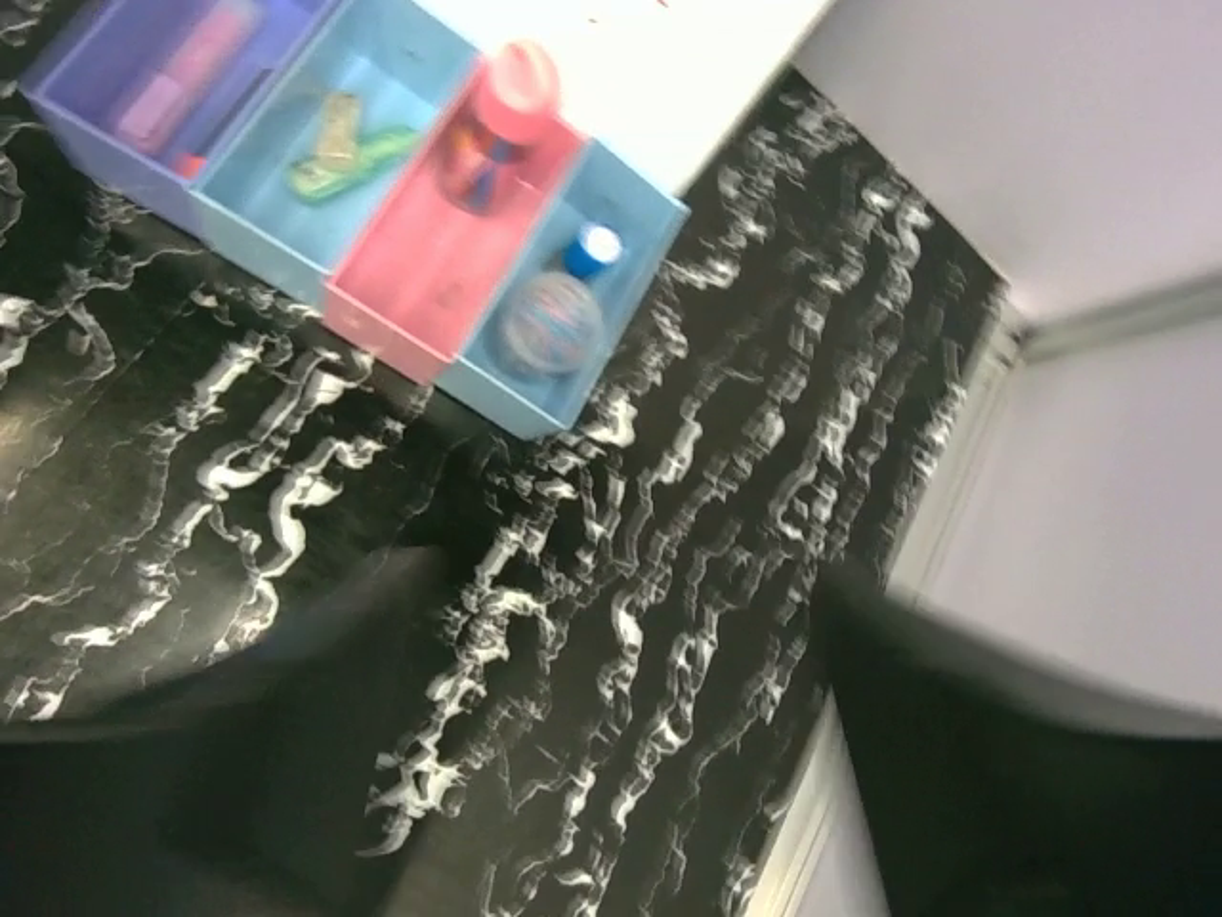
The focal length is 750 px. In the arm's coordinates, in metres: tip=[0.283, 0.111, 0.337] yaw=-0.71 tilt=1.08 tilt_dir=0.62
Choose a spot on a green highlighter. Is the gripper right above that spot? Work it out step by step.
Green highlighter: at (361, 167)
Going straight down, the gripper lands at: (393, 578)
Offset right in the picture: about -0.031 m
Offset up in the picture: about 0.248 m
Picture right, in the arm's axes = (cos(yaw), sin(yaw)) = (cos(-0.71), sin(-0.71)) = (0.758, -0.652)
Picture up, in the arm's axes = (-sin(yaw), cos(yaw)) = (0.652, 0.758)
Move = offset right * picture right + offset up * picture up = -0.031 * (0.758, -0.652) + 0.248 * (0.652, 0.758) = (0.138, 0.208) m
New position = tip + move = (0.283, 0.111) + (0.138, 0.208) = (0.421, 0.319) m
Length of the move = sqrt(0.138^2 + 0.208^2) = 0.250 m
Lined up (within 0.02 m)? 0.250 >= 0.02, so no
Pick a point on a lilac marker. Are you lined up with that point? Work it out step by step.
Lilac marker: at (182, 77)
Going straight down, the gripper lands at: (393, 578)
Offset right in the picture: about -0.129 m
Offset up in the picture: about 0.276 m
Picture right, in the arm's axes = (cos(yaw), sin(yaw)) = (cos(-0.71), sin(-0.71)) = (0.758, -0.652)
Picture up, in the arm's axes = (-sin(yaw), cos(yaw)) = (0.652, 0.758)
Move = offset right * picture right + offset up * picture up = -0.129 * (0.758, -0.652) + 0.276 * (0.652, 0.758) = (0.082, 0.293) m
New position = tip + move = (0.283, 0.111) + (0.082, 0.293) = (0.365, 0.404) m
Length of the move = sqrt(0.082^2 + 0.293^2) = 0.304 m
Lined up (within 0.02 m)? 0.304 >= 0.02, so no
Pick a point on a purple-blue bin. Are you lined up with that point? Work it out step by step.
Purple-blue bin: at (77, 98)
Going straight down, the gripper lands at: (393, 578)
Offset right in the picture: about -0.168 m
Offset up in the picture: about 0.235 m
Picture right, in the arm's axes = (cos(yaw), sin(yaw)) = (cos(-0.71), sin(-0.71)) = (0.758, -0.652)
Picture up, in the arm's axes = (-sin(yaw), cos(yaw)) = (0.652, 0.758)
Move = offset right * picture right + offset up * picture up = -0.168 * (0.758, -0.652) + 0.235 * (0.652, 0.758) = (0.026, 0.288) m
New position = tip + move = (0.283, 0.111) + (0.026, 0.288) = (0.309, 0.399) m
Length of the move = sqrt(0.026^2 + 0.288^2) = 0.289 m
Lined up (within 0.02 m)? 0.289 >= 0.02, so no
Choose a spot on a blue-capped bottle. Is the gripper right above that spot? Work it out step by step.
Blue-capped bottle: at (598, 249)
Going straight down, the gripper lands at: (393, 578)
Offset right in the picture: about 0.102 m
Offset up in the picture: about 0.194 m
Picture right, in the arm's axes = (cos(yaw), sin(yaw)) = (cos(-0.71), sin(-0.71)) = (0.758, -0.652)
Picture up, in the arm's axes = (-sin(yaw), cos(yaw)) = (0.652, 0.758)
Move = offset right * picture right + offset up * picture up = 0.102 * (0.758, -0.652) + 0.194 * (0.652, 0.758) = (0.204, 0.081) m
New position = tip + move = (0.283, 0.111) + (0.204, 0.081) = (0.487, 0.192) m
Length of the move = sqrt(0.204^2 + 0.081^2) = 0.219 m
Lined up (within 0.02 m)? 0.219 >= 0.02, so no
